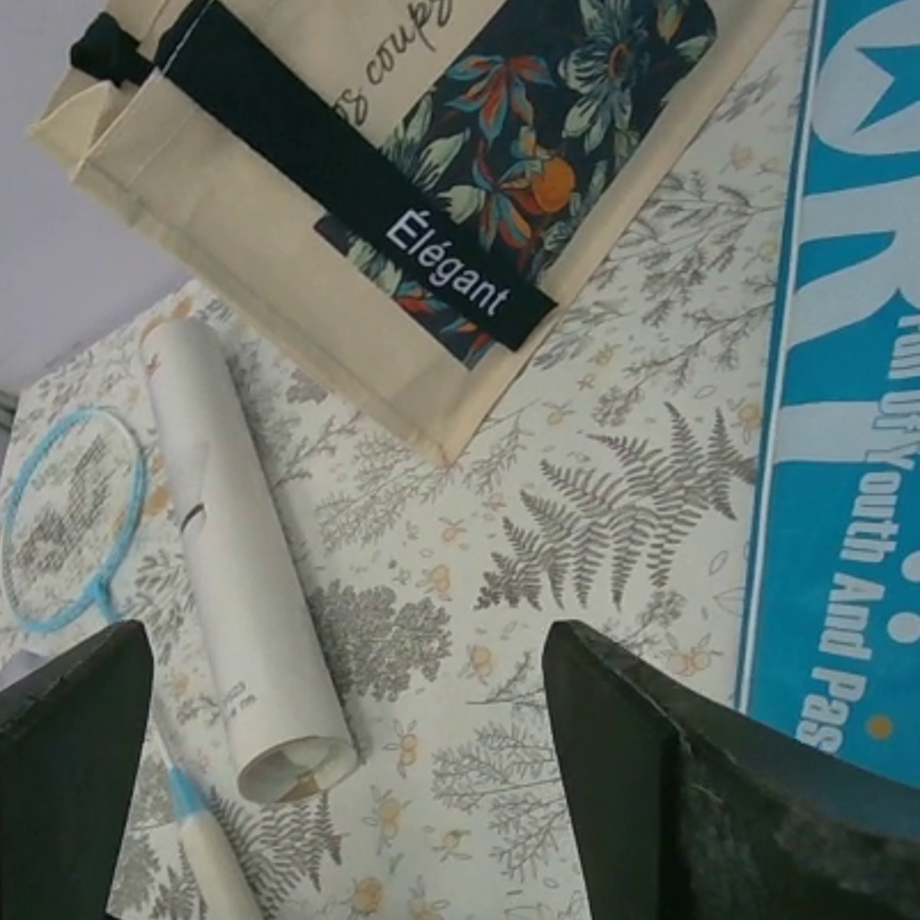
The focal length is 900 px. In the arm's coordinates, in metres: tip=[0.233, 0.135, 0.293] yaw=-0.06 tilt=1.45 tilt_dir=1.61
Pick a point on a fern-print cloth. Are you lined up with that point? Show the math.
Fern-print cloth: pixel (420, 891)
Where the gripper would land if lowered vertically: (850, 876)
Gap right in the image: about -0.193 m
Gap up in the image: about 0.017 m
Image right, in the arm's axes = (cos(yaw), sin(yaw)) = (cos(-0.06), sin(-0.06)) = (0.998, -0.060)
Image up, in the arm's axes = (-sin(yaw), cos(yaw)) = (0.060, 0.998)
Move = gap right * image right + gap up * image up = -0.193 * (0.998, -0.060) + 0.017 * (0.060, 0.998) = (-0.192, 0.029) m
Goal = tip + move = (0.233, 0.135) + (-0.192, 0.029) = (0.041, 0.164) m
Length of the move = sqrt((-0.192)^2 + 0.029^2) = 0.194 m
Lined up (within 0.02 m)? 0.194 >= 0.02, so no
